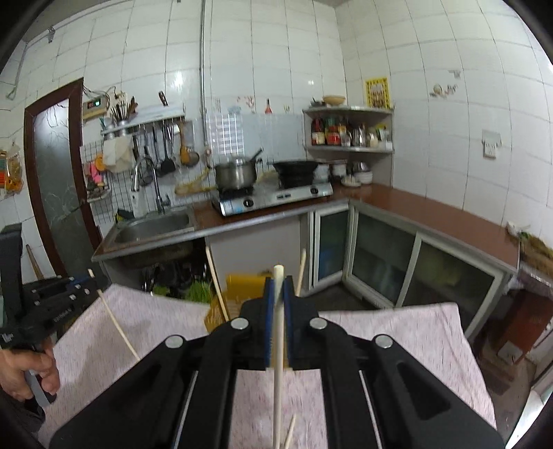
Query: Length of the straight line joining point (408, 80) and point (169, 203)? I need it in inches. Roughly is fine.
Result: about 77 in
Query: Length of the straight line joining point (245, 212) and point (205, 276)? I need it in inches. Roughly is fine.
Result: about 22 in
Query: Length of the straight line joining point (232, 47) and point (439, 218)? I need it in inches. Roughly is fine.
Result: about 71 in
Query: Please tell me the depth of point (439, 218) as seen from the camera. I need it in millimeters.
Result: about 929 mm
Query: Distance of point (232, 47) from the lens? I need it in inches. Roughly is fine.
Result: about 45 in
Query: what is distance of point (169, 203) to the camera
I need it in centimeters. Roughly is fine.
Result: about 124 cm
